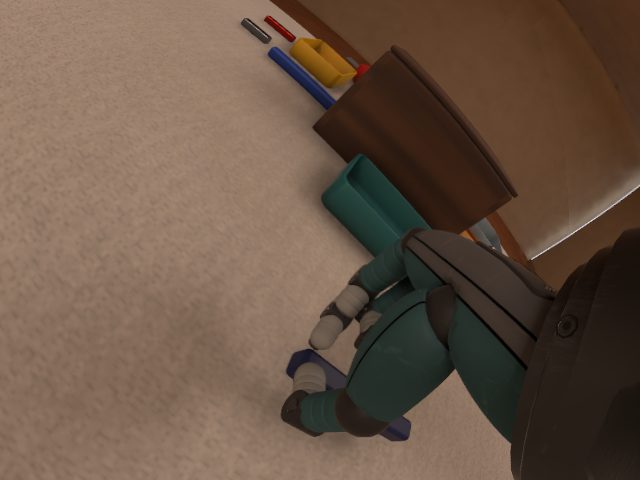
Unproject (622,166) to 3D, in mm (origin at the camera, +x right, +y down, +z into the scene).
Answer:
(6720, -1633, 4640)

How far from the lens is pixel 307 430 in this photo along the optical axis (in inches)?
3.97

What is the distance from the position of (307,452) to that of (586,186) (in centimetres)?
793.7

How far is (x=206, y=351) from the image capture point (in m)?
0.148

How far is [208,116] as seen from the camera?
246mm

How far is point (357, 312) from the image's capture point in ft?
0.482

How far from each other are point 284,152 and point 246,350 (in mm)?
193

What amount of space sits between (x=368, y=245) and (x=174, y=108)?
0.207 metres

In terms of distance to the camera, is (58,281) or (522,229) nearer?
(58,281)

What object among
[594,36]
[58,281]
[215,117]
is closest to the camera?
[58,281]

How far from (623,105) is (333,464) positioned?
26.197ft

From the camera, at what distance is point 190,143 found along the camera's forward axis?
216 millimetres

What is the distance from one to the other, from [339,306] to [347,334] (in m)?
0.086

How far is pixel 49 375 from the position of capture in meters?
0.089

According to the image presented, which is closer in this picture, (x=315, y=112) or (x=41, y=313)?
(x=41, y=313)

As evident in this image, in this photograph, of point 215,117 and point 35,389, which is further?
point 215,117

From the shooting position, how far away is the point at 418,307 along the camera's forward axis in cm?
7.5

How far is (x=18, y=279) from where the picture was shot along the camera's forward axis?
0.317 feet

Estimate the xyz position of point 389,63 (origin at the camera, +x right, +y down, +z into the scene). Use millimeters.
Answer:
(73, -185, 293)

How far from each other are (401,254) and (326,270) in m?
0.125

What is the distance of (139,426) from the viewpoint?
0.105 metres

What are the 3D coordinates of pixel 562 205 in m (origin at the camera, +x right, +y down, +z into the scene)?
(5.486, -0.780, 5.703)

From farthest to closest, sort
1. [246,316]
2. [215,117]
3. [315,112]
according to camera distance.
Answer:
1. [315,112]
2. [215,117]
3. [246,316]
